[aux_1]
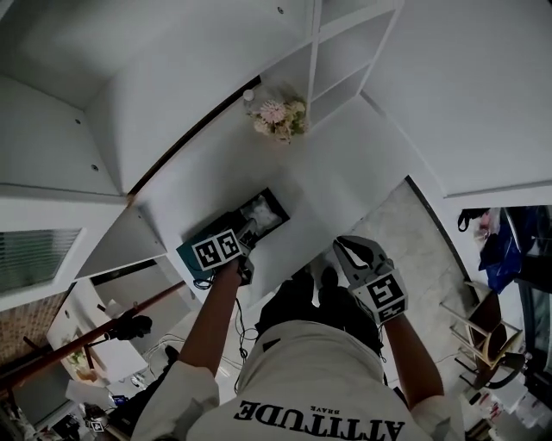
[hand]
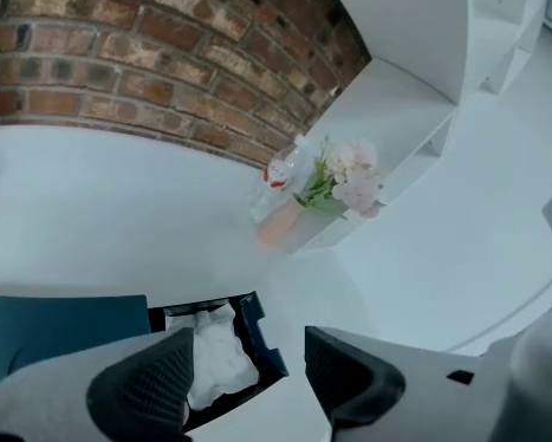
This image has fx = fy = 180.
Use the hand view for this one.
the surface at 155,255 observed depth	22.4 centimeters
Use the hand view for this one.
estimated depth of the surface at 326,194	31.5 centimeters
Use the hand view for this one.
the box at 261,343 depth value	21.4 centimeters
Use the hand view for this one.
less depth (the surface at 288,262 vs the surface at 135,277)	the surface at 135,277
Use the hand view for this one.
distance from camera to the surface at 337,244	69.9 centimeters
